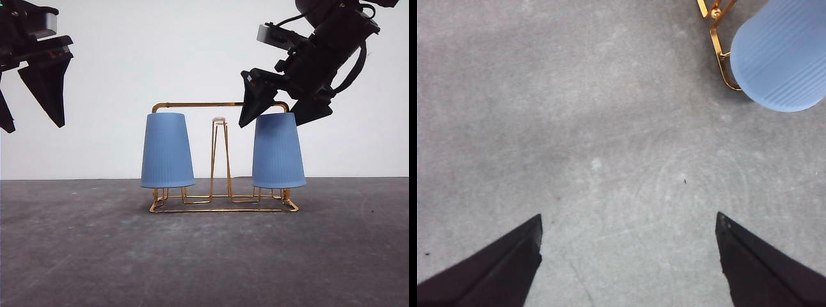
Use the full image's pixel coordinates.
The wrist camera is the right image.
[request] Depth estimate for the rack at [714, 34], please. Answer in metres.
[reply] The rack at [714, 34] sits about 0.274 metres away.
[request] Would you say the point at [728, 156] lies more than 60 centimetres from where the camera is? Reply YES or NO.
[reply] NO
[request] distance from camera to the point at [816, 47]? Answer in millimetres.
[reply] Approximately 166 millimetres.
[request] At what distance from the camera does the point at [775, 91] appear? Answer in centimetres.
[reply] The camera is 20.5 centimetres from the point at [775, 91].
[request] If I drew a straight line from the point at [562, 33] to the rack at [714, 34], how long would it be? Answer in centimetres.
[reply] My estimate is 14.2 centimetres.
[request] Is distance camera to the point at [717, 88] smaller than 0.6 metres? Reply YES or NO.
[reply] YES
